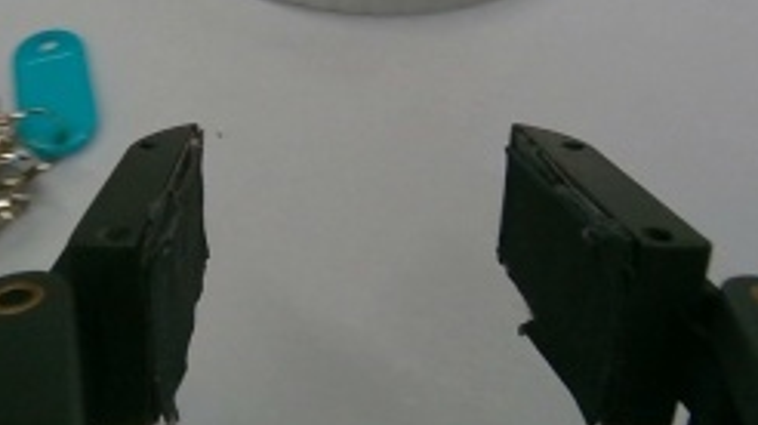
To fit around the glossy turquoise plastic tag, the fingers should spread two centimetres.
